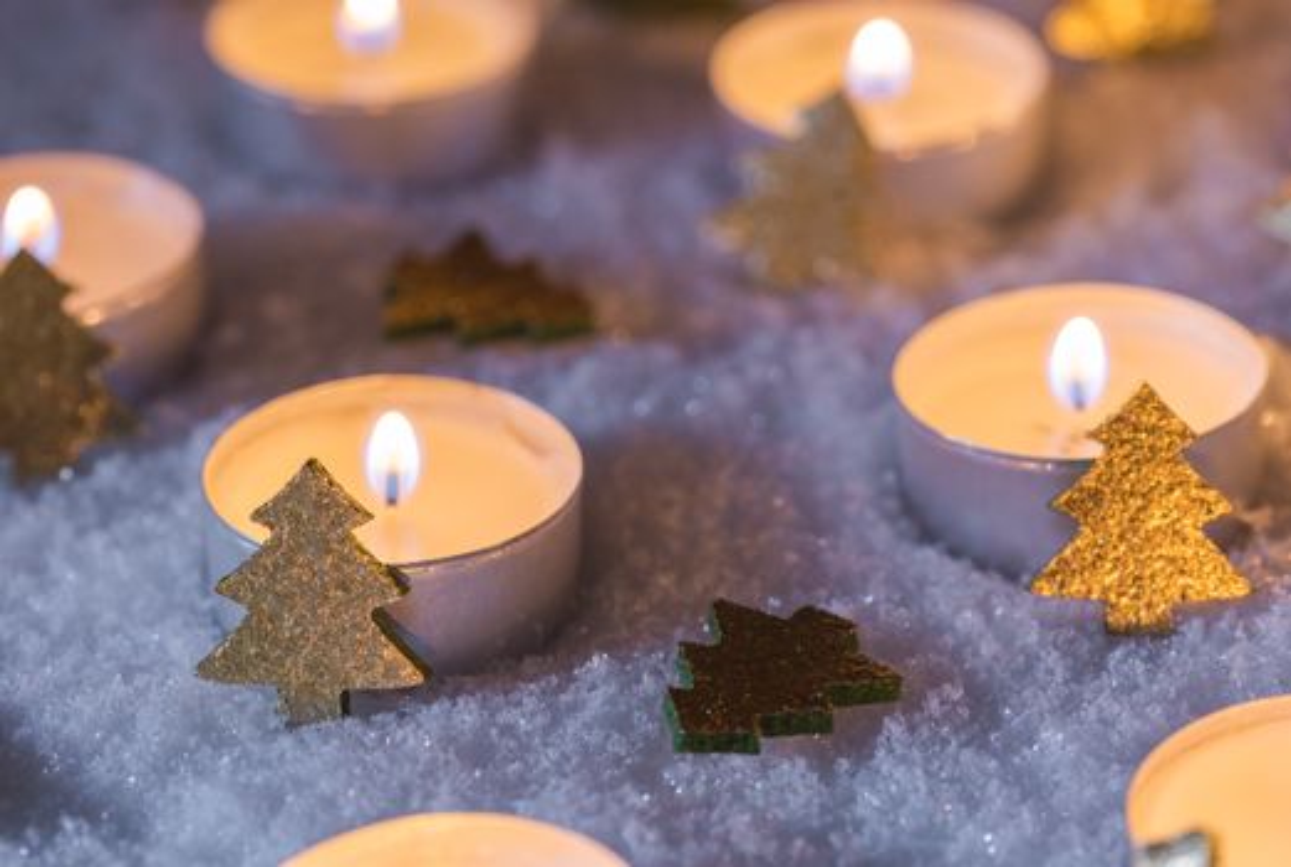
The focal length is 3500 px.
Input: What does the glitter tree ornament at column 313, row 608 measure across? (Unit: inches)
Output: ~1.0 inches
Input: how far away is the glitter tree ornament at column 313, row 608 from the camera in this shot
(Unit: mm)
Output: ~337 millimeters
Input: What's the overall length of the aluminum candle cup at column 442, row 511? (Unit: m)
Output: ~0.038 meters
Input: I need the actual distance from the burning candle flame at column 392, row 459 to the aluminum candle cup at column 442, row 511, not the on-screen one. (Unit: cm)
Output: ~1.0 centimeters
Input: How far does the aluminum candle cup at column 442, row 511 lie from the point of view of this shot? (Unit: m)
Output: ~0.362 meters
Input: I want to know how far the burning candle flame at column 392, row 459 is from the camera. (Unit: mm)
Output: ~356 millimeters
